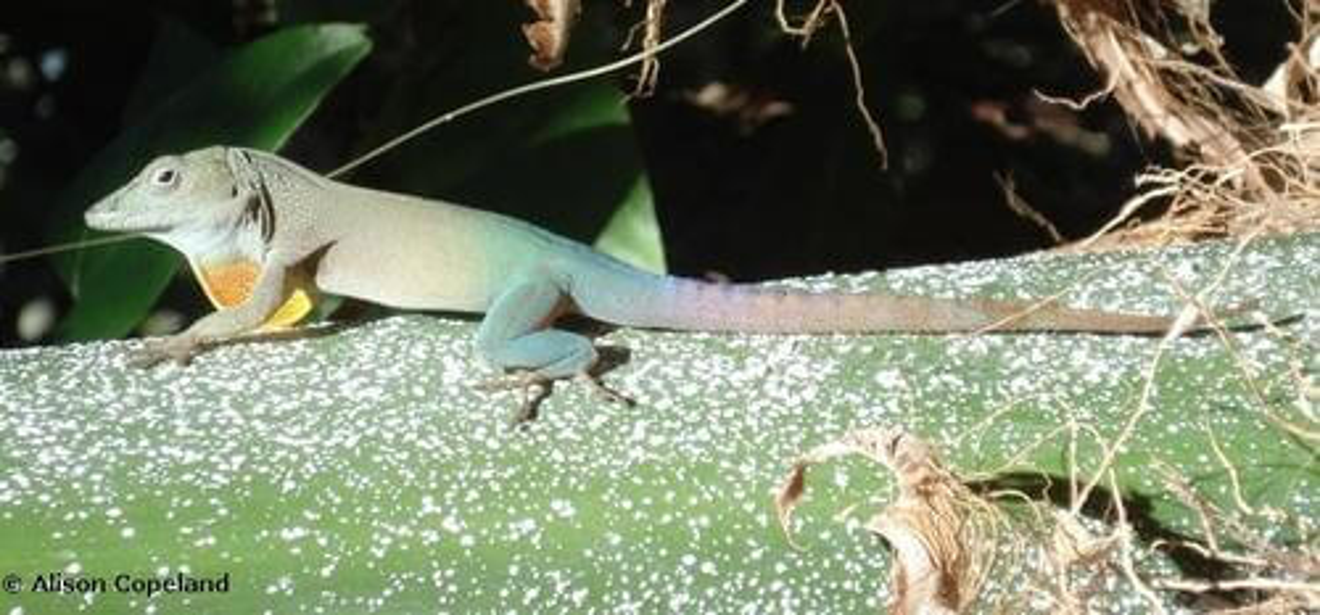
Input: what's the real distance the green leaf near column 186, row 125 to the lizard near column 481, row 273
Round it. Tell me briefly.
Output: approx 9cm
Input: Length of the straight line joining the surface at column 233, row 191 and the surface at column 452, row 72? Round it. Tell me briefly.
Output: Close to 8cm.
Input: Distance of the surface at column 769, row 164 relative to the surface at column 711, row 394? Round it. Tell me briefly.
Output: Around 22cm.
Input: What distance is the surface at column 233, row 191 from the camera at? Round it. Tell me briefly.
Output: I'd estimate 44cm.
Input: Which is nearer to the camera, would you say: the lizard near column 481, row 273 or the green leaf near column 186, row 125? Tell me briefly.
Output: The lizard.
